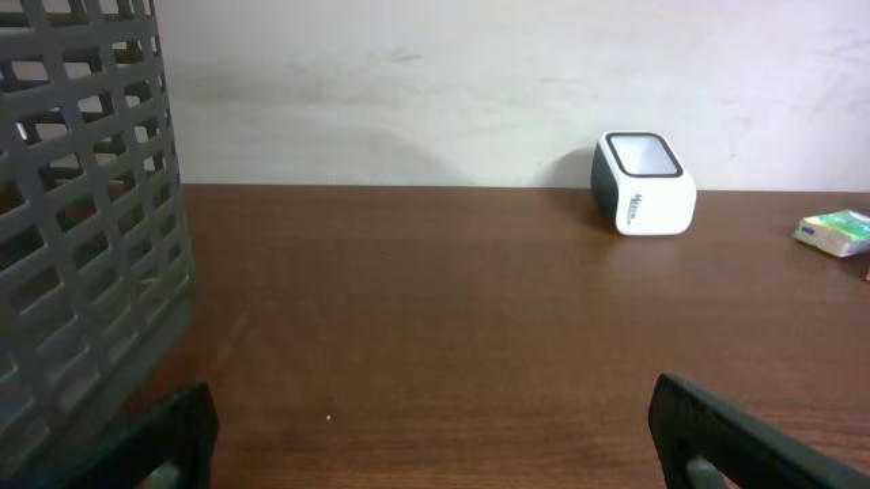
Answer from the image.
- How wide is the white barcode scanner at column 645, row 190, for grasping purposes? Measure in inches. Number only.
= 4.7
